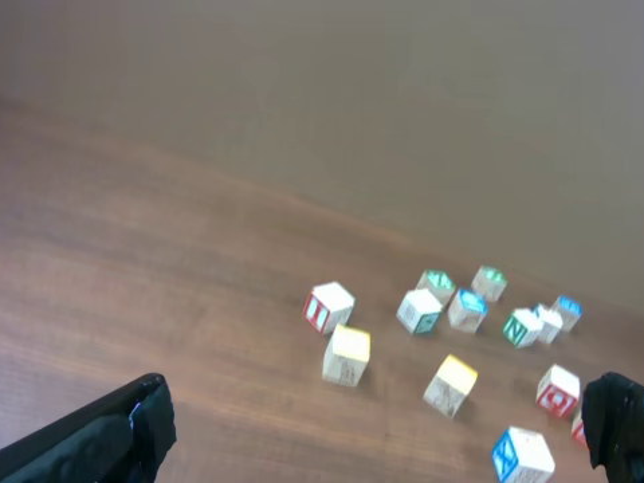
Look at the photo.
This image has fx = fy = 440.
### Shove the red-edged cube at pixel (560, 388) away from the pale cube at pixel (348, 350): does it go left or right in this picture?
Right.

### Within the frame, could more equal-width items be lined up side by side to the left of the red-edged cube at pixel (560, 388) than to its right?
Yes.

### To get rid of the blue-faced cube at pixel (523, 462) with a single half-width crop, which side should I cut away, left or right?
Right.

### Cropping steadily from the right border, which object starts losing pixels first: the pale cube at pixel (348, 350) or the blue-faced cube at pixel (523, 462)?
The blue-faced cube.

